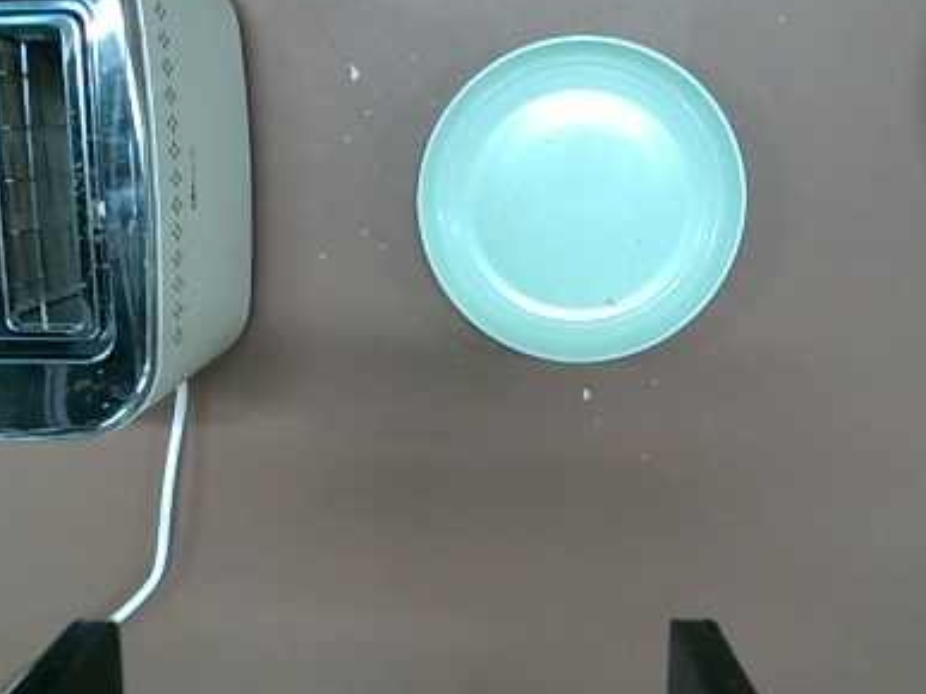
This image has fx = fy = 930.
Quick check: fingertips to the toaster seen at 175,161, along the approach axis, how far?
30 cm
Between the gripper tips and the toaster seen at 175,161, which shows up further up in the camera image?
the toaster seen at 175,161
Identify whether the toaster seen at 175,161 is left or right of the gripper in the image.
left
